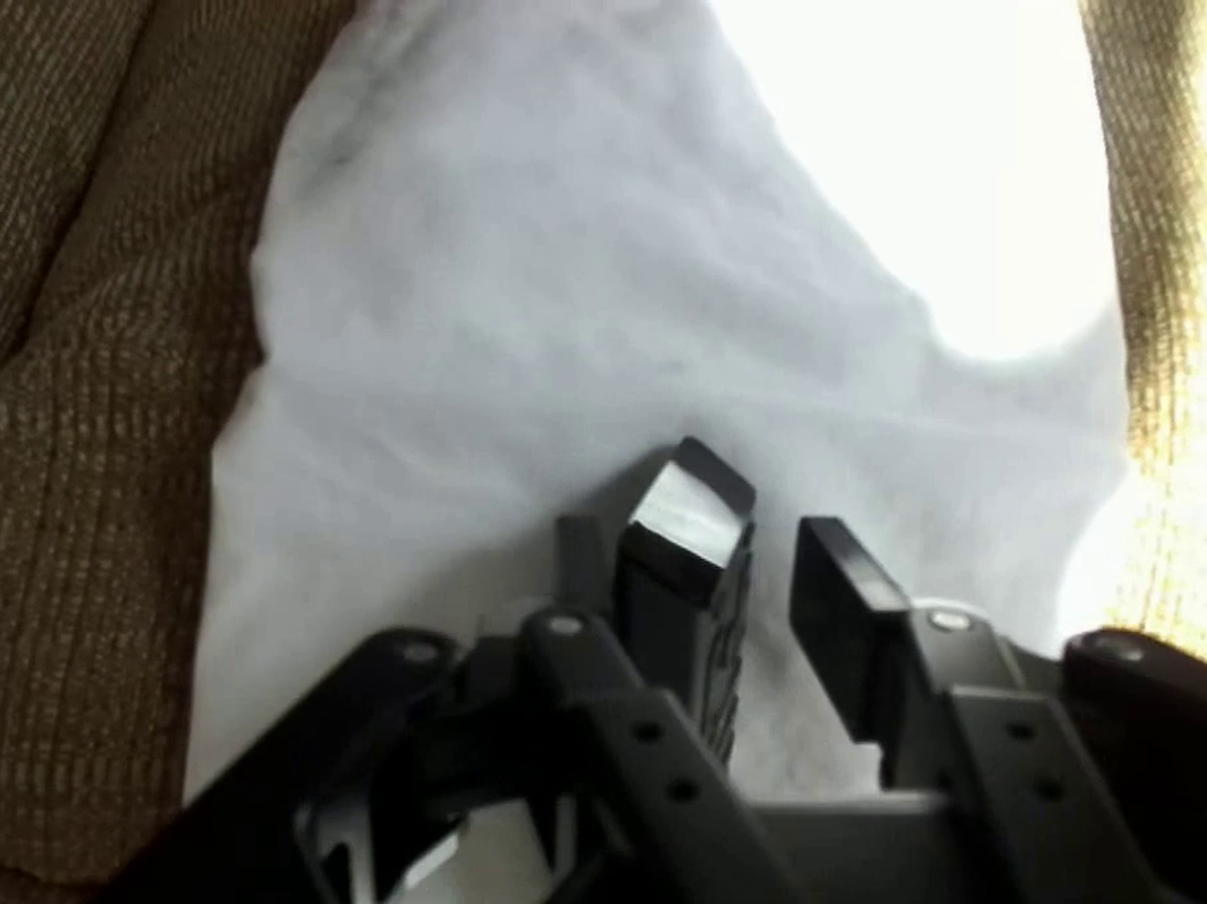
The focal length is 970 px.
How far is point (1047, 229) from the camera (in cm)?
21.5
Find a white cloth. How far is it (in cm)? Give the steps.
Location: (660, 220)
Opposite edges: (242, 399), (1124, 399)
Span in pixels = 1124 - 242 = 882 px
Actual span ≈ 18.1 cm
Distance = focal length × actual span / span in pixels = 970 × 18.1 / 882 = 19.9 cm
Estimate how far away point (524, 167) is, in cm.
19.1
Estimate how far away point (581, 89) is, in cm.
20.1
